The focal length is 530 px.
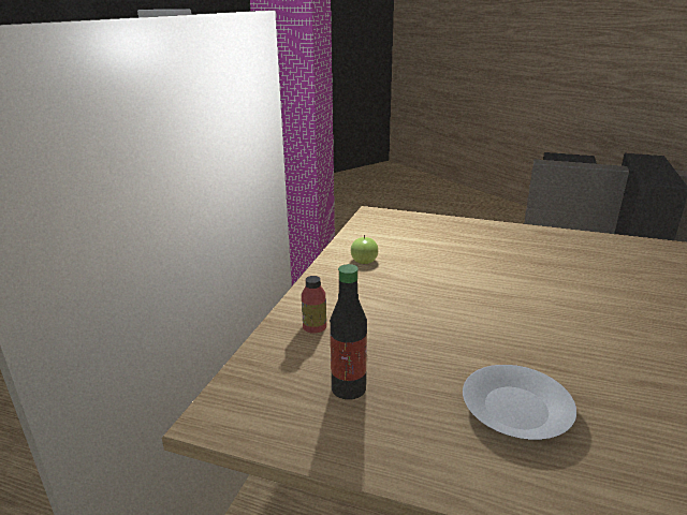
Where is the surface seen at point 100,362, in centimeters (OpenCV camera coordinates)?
(-48.1, 20.7, 104.2)

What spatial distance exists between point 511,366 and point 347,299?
0.33 m

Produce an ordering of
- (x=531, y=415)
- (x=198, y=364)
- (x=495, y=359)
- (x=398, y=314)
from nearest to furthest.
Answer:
(x=531, y=415) → (x=495, y=359) → (x=398, y=314) → (x=198, y=364)

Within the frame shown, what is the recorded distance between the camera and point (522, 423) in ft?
2.69

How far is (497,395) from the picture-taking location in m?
0.88

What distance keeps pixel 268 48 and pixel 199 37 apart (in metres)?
0.36

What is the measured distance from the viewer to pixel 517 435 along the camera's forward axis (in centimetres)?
77.9

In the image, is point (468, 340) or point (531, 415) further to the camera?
point (468, 340)

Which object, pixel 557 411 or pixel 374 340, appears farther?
pixel 374 340

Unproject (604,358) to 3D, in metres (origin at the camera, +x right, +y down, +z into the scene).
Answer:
(0.482, 0.187, 0.971)

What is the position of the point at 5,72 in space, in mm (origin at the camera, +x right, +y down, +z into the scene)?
(-496, -272, 773)

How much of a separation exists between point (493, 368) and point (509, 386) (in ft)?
0.13

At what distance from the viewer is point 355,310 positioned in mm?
817

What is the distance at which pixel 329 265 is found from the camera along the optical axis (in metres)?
1.32

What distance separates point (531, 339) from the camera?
3.372 feet

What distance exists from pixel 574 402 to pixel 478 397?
0.15 meters

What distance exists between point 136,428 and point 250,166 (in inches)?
29.69

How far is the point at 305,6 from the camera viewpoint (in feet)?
7.37

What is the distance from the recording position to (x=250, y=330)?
65.50 inches

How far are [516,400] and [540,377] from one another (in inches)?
2.63

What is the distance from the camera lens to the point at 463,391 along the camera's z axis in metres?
0.86

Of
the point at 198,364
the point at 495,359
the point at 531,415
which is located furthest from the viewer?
the point at 198,364
